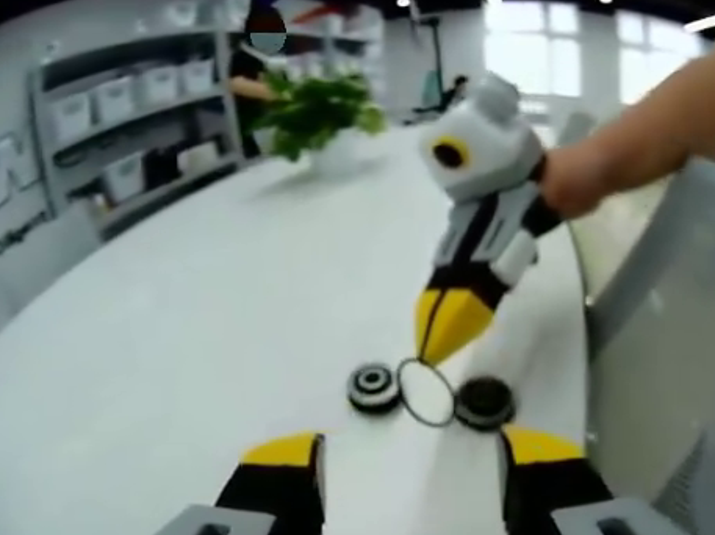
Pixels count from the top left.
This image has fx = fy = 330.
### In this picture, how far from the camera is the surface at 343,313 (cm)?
The estimated depth of the surface at 343,313 from the camera is 35cm.

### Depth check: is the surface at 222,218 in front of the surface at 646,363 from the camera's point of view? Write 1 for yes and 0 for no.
0

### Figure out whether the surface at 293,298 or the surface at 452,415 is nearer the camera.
Of the surface at 452,415 and the surface at 293,298, the shallower in depth is the surface at 452,415.

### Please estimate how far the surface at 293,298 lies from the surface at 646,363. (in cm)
Measured point to point, the surface at 293,298 and the surface at 646,363 are 37cm apart.

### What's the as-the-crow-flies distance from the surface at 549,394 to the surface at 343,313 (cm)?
The distance from the surface at 549,394 to the surface at 343,313 is 22cm.

